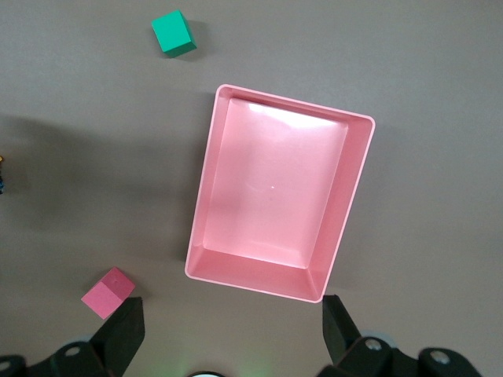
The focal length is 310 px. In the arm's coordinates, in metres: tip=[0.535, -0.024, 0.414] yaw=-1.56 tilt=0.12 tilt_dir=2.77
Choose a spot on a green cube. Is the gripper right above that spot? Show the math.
Green cube: at (171, 29)
Spot straight below the gripper: (255, 171)
Gap right in the picture ≈ -0.125 m
Gap up in the picture ≈ 0.233 m
Picture right, in the arm's axes = (cos(yaw), sin(yaw)) = (cos(-1.56), sin(-1.56)) = (0.011, -1.000)
Picture up, in the arm's axes = (-sin(yaw), cos(yaw)) = (1.000, 0.011)
Move = gap right × picture right + gap up × picture up = -0.125 × (0.011, -1.000) + 0.233 × (1.000, 0.011) = (0.232, 0.128) m
New position = tip + move = (0.535, -0.024) + (0.232, 0.128) = (0.767, 0.104) m
Length of the move = √(0.232² + 0.128²) = 0.265 m
Lined up (within 0.02 m)? 0.265 ≥ 0.02, so no
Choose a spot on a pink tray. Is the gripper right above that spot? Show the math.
Pink tray: at (285, 157)
Spot straight below the gripper: (255, 171)
Gap right in the picture ≈ 0.056 m
Gap up in the picture ≈ 0.026 m
Picture right, in the arm's axes = (cos(yaw), sin(yaw)) = (cos(-1.56), sin(-1.56)) = (0.011, -1.000)
Picture up, in the arm's axes = (-sin(yaw), cos(yaw)) = (1.000, 0.011)
Move = gap right × picture right + gap up × picture up = 0.056 × (0.011, -1.000) + 0.026 × (1.000, 0.011) = (0.027, -0.056) m
New position = tip + move = (0.535, -0.024) + (0.027, -0.056) = (0.562, -0.080) m
Length of the move = √(0.027² + (-0.056)²) = 0.062 m
Lined up (within 0.02 m)? 0.062 ≥ 0.02, so no
